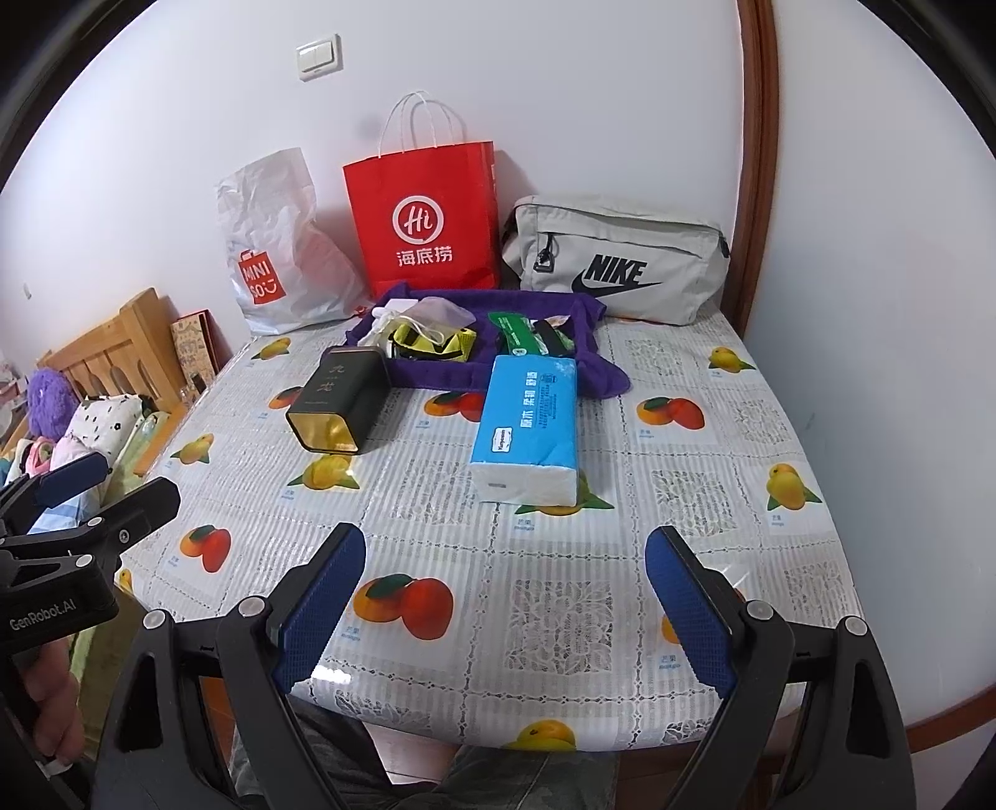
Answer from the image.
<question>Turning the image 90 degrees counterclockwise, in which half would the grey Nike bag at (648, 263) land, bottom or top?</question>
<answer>top</answer>
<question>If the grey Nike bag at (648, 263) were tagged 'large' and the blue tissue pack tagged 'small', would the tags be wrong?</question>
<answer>no</answer>
